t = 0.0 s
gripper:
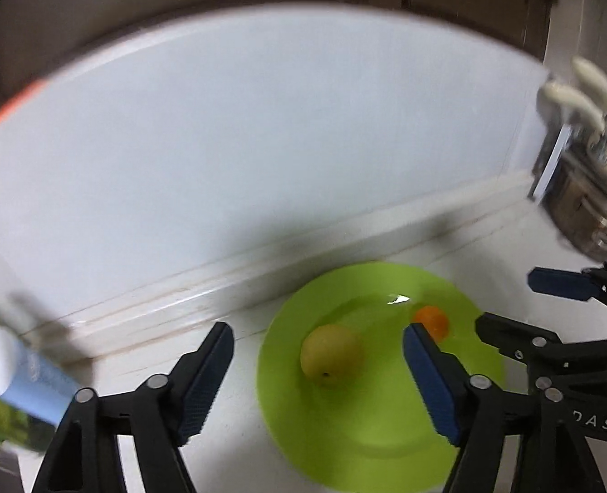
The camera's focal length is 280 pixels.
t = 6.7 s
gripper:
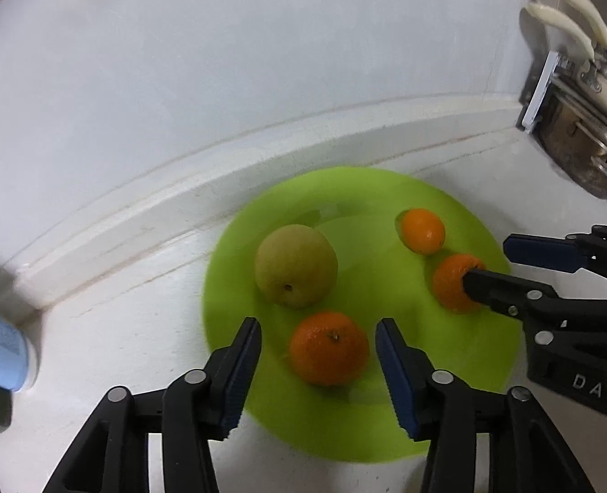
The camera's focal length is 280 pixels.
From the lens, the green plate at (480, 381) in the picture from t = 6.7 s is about 0.132m away.
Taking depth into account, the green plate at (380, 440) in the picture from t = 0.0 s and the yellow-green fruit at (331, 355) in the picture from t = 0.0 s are 0.086m apart.
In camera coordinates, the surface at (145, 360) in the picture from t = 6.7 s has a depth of 0.164m.
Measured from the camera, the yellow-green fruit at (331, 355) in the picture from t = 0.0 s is 0.188m away.
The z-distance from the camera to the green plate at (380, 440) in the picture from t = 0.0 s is 0.175m.
